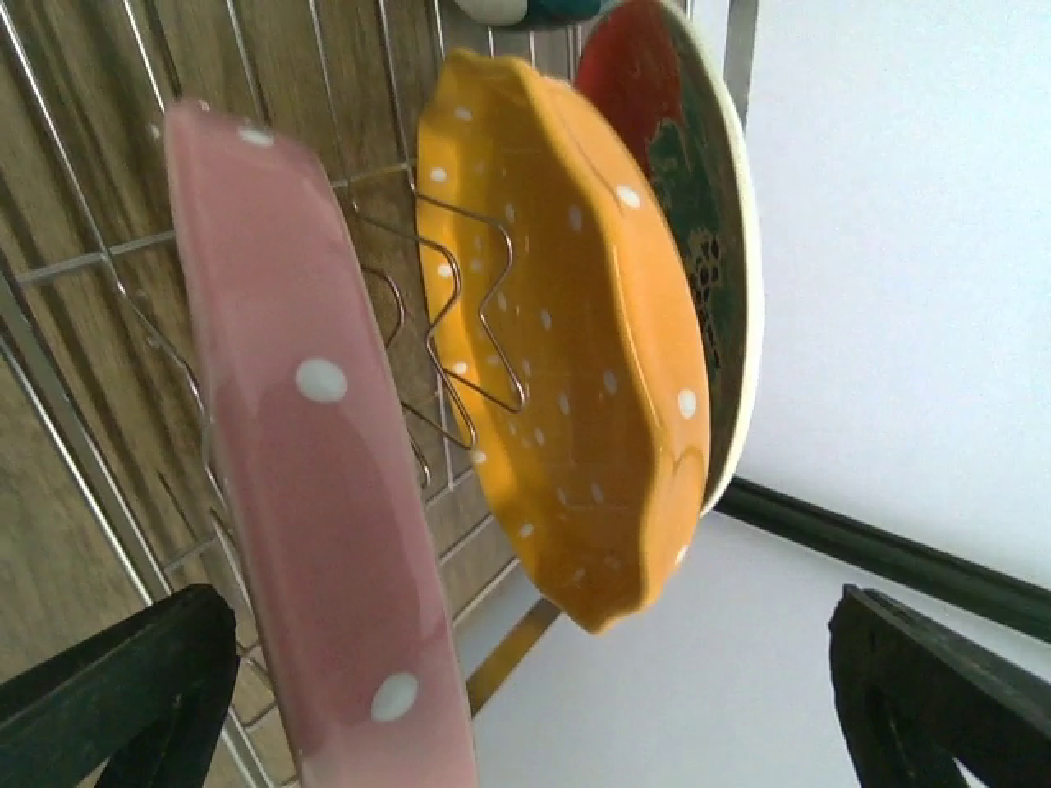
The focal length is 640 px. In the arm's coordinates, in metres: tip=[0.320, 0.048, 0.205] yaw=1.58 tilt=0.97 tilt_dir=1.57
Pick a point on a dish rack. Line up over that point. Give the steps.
Dish rack: at (128, 271)
Going straight down, the gripper lands at: (20, 356)
Gap right in the image ≈ 0.037 m
Gap up in the image ≈ 0.019 m
Image right, in the arm's axes = (cos(yaw), sin(yaw)) = (cos(1.58), sin(1.58)) = (-0.009, 1.000)
Image up, in the arm's axes = (-sin(yaw), cos(yaw)) = (-1.000, -0.009)
Move = gap right × image right + gap up × image up = 0.037 × (-0.009, 1.000) + 0.019 × (-1.000, -0.009) = (-0.019, 0.037) m
Goal = tip + move = (0.320, 0.048) + (-0.019, 0.037) = (0.301, 0.085) m
Distance to move = √((-0.019)² + 0.037²) = 0.042 m
Lined up already (within 0.02 m)? 0.042 ≥ 0.02, so no
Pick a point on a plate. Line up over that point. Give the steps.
Plate: at (629, 370)
Going straight down, the gripper lands at: (20, 356)
Gap right in the image ≈ 0.064 m
Gap up in the image ≈ 0.014 m (measured parallel to the ground, though from here the point appears below the landing spot)
Image right, in the arm's axes = (cos(yaw), sin(yaw)) = (cos(1.58), sin(1.58)) = (-0.009, 1.000)
Image up, in the arm's axes = (-sin(yaw), cos(yaw)) = (-1.000, -0.009)
Move = gap right × image right + gap up × image up = 0.064 × (-0.009, 1.000) + 0.014 × (-1.000, -0.009) = (-0.015, 0.064) m
Goal = tip + move = (0.320, 0.048) + (-0.015, 0.064) = (0.305, 0.112) m
Distance to move = √((-0.015)² + 0.064²) = 0.066 m
Lined up already (within 0.02 m)? 0.066 ≥ 0.02, so no
